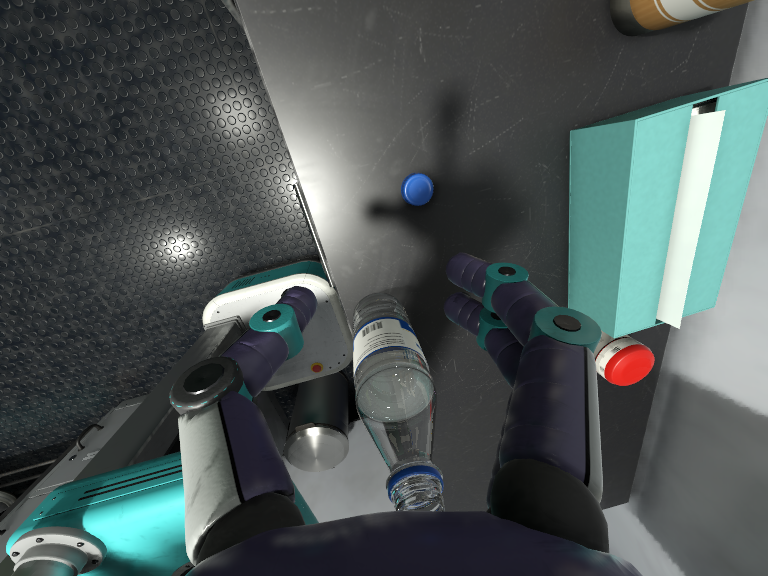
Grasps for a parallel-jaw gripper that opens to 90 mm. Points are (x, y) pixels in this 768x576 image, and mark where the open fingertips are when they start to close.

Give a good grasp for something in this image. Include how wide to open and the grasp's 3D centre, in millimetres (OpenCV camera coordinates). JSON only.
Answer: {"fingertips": [[408, 214], [423, 162]], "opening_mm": 52, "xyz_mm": [32, -101, 278]}

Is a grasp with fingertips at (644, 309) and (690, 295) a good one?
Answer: No

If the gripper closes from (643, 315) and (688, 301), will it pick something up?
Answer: No

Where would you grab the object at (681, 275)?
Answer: [[651, 242], [703, 224]]

